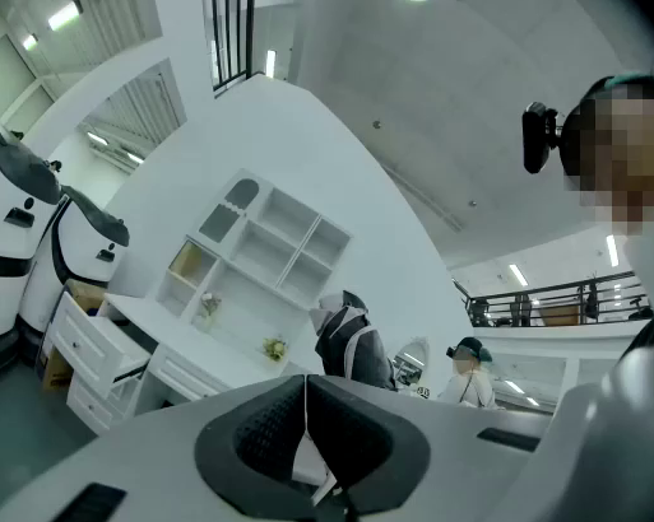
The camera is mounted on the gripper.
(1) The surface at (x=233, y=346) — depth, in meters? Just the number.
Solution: 1.299
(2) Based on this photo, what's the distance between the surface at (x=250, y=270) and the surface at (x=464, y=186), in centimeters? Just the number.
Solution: 579.4
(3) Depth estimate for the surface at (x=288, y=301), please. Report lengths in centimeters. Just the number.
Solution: 134.3
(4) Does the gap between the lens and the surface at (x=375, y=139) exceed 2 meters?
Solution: yes
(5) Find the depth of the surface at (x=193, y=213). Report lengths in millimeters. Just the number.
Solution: 1472
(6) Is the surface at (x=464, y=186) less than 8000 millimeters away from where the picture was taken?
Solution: yes
